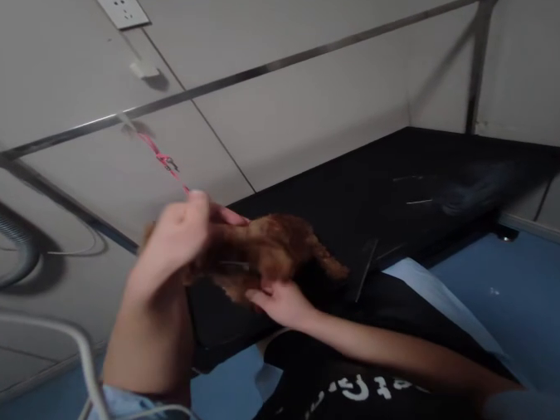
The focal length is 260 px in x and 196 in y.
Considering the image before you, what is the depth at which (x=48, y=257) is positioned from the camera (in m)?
1.04

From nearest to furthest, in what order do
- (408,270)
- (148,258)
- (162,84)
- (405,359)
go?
1. (148,258)
2. (405,359)
3. (408,270)
4. (162,84)

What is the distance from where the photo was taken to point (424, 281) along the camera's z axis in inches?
24.20

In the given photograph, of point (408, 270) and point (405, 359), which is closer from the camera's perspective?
point (405, 359)

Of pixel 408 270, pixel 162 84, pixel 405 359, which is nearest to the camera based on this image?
pixel 405 359

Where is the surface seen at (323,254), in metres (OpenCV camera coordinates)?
(0.108, 0.146, 0.674)

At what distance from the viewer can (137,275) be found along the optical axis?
25.8 centimetres

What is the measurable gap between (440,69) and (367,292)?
1.07 m

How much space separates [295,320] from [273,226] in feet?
0.71

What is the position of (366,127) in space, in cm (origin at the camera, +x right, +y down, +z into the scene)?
(40.2, -51.2, 117.5)

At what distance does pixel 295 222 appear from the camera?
614mm

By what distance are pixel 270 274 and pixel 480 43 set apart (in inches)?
41.45

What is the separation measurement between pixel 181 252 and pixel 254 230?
0.24 meters

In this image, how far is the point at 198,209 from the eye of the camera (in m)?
0.26

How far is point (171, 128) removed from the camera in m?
0.85

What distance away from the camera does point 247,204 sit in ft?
3.96

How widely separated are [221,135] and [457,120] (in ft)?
3.10

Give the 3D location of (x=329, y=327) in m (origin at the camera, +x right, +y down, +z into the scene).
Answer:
(0.069, 0.215, 0.390)

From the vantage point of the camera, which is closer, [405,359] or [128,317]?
[128,317]

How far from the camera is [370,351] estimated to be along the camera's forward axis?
1.166ft

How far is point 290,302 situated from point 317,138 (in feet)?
3.08

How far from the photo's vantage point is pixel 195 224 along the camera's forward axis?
25.4 centimetres
